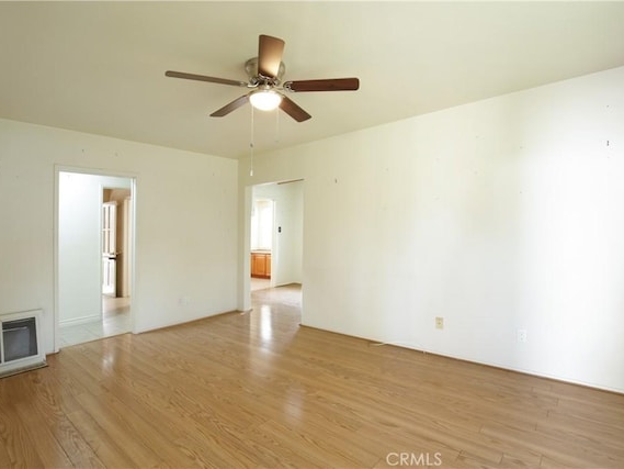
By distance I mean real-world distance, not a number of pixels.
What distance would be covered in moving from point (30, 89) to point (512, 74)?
3.95m

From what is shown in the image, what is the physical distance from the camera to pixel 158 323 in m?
4.36

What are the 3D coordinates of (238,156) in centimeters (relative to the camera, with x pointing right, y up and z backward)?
(-120, 127, -511)

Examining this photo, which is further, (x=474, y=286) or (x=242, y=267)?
(x=242, y=267)

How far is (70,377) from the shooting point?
2855 mm

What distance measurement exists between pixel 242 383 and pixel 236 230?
10.0 feet

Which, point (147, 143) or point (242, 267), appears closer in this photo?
point (147, 143)

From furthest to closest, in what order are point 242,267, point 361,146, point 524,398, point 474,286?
1. point 242,267
2. point 361,146
3. point 474,286
4. point 524,398

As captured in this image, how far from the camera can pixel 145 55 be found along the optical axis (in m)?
2.15

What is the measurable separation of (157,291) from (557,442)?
4438 mm

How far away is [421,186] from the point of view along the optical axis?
3427mm

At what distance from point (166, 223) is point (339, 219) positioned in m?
2.46

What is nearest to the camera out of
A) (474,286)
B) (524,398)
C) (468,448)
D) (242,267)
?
(468,448)

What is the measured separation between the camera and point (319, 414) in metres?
2.27

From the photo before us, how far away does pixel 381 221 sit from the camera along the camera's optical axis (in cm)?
372

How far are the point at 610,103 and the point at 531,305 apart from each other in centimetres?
175

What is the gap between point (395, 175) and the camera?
3.61 m

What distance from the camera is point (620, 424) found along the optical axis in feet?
6.98

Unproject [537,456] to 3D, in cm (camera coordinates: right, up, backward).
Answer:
(132, -130, -184)

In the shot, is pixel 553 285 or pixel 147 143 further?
pixel 147 143

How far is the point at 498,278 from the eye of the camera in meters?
2.97

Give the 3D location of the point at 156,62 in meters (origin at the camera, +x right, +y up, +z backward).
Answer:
(-1.12, 1.24, -2.23)

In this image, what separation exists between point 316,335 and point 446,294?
1.69m
